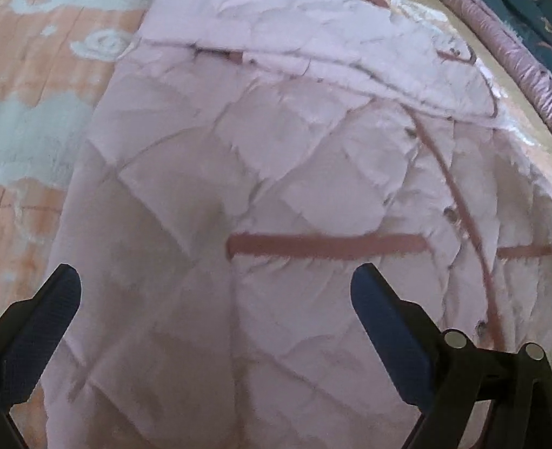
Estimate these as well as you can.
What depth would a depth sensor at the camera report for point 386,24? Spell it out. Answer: thirty-two centimetres
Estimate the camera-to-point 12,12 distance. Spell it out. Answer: twenty-three centimetres
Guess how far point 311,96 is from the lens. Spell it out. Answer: twenty-eight centimetres
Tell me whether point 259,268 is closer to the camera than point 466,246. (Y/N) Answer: Y
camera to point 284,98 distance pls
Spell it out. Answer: twenty-six centimetres
